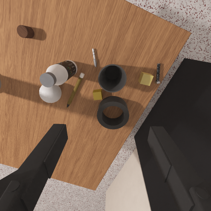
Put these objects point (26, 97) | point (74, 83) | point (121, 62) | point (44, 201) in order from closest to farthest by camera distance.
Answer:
point (121, 62)
point (74, 83)
point (26, 97)
point (44, 201)

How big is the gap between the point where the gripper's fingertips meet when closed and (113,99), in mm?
302

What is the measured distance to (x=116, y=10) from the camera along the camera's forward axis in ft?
1.077

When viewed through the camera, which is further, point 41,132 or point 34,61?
point 41,132

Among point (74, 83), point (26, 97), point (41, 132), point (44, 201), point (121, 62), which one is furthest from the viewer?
point (44, 201)

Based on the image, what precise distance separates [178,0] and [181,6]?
3.6 centimetres

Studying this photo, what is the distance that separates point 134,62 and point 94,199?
2.103 m

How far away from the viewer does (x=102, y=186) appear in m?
1.685

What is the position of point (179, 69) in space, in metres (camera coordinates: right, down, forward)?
(0.564, -0.273, 0.944)

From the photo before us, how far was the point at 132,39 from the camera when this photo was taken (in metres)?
0.356

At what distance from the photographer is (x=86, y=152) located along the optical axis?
0.558 metres

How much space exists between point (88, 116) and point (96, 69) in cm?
17.9

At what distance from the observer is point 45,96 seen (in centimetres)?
37.4

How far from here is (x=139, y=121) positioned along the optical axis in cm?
121.0

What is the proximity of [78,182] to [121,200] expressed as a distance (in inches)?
34.07

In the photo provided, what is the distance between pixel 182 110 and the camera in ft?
2.503

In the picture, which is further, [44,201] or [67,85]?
[44,201]

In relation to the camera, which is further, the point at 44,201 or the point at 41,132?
the point at 44,201

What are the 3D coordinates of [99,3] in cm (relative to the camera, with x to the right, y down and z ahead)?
(-1.6, -26.4, 32.4)

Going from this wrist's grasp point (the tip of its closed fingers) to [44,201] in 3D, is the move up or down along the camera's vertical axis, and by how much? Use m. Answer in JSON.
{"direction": "down", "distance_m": 1.465}

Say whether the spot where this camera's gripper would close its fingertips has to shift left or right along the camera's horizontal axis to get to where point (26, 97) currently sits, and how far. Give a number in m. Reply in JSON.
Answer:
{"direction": "left", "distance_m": 0.289}

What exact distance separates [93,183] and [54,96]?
53.0cm

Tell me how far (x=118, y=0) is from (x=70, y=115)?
387mm

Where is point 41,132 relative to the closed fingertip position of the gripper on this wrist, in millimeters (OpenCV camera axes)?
(-269, 87, 410)

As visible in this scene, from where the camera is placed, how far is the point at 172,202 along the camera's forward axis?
1.989ft

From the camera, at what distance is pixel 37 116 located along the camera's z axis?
489 millimetres

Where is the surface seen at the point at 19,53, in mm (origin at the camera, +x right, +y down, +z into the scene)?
(-269, -161, 389)
